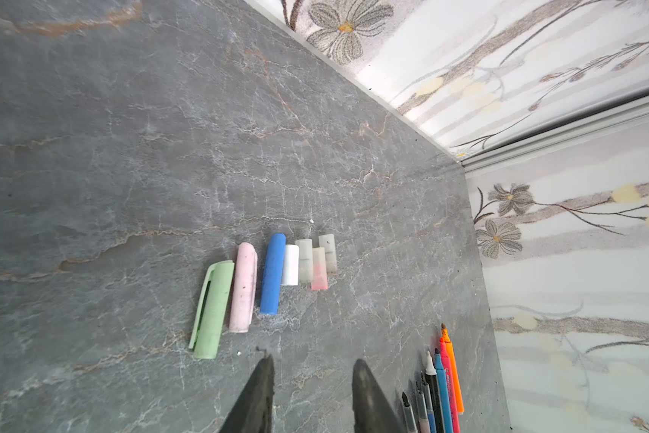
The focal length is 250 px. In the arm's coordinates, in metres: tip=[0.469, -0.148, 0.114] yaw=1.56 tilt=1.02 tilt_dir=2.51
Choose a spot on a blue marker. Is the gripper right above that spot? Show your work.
Blue marker: pixel (276, 248)
Where the gripper would land: (209, 347)
Error right in the picture ≈ 0.043 m
Error up in the picture ≈ 0.064 m
Picture right, in the arm's axes = (cos(yaw), sin(yaw)) = (cos(1.56), sin(1.56)) = (0.011, 1.000)
Picture up, in the arm's axes = (-sin(yaw), cos(yaw)) = (-1.000, 0.011)
Move = error right × picture right + error up × picture up = 0.043 × (0.011, 1.000) + 0.064 × (-1.000, 0.011) = (-0.064, 0.044) m
New position = tip + move = (0.469, -0.148) + (-0.064, 0.044) = (0.405, -0.104) m
Length of the move = √((-0.064)² + 0.044²) = 0.078 m
Lined up (within 0.02 m)? 0.078 ≥ 0.02, so no
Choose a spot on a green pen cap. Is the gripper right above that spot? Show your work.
Green pen cap: pixel (218, 277)
Where the gripper would land: (209, 347)
Error right in the picture ≈ 0.002 m
Error up in the picture ≈ 0.041 m
Picture right, in the arm's axes = (cos(yaw), sin(yaw)) = (cos(1.56), sin(1.56)) = (0.011, 1.000)
Picture up, in the arm's axes = (-sin(yaw), cos(yaw)) = (-1.000, 0.011)
Move = error right × picture right + error up × picture up = 0.002 × (0.011, 1.000) + 0.041 × (-1.000, 0.011) = (-0.041, 0.002) m
New position = tip + move = (0.469, -0.148) + (-0.041, 0.002) = (0.428, -0.146) m
Length of the move = √((-0.041)² + 0.002²) = 0.041 m
Lined up (within 0.02 m)? 0.041 ≥ 0.02, so no
